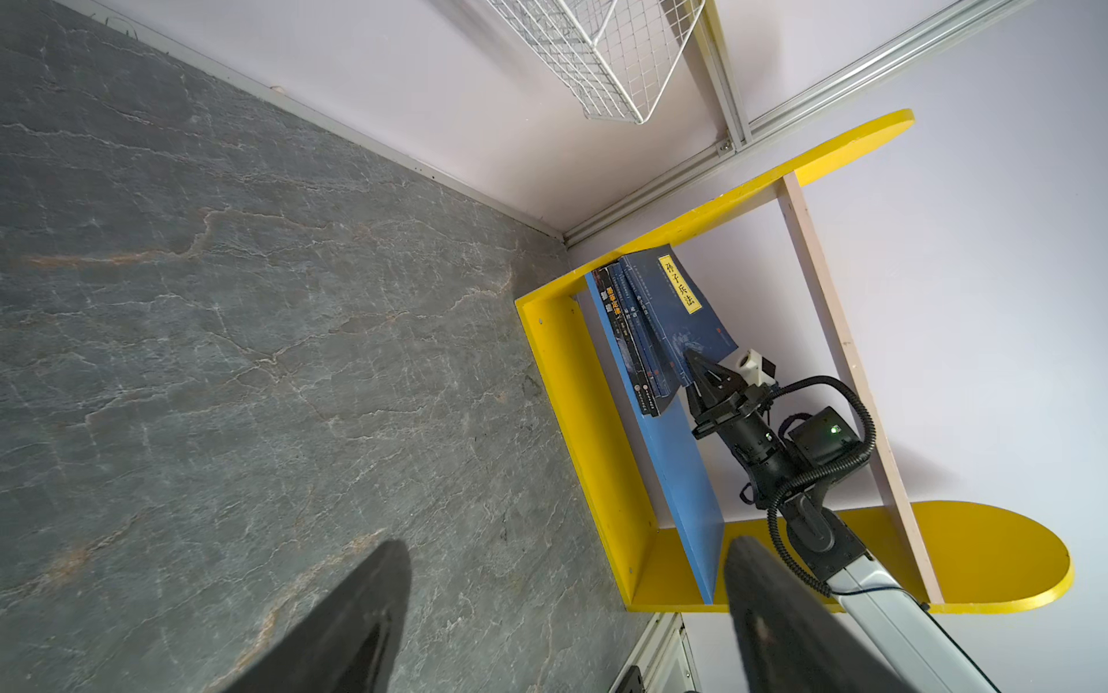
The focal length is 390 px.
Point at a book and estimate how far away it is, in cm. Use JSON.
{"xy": [617, 319], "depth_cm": 54.3}
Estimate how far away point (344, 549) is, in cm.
32.5
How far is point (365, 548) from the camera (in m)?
0.338
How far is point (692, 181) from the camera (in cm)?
77.1
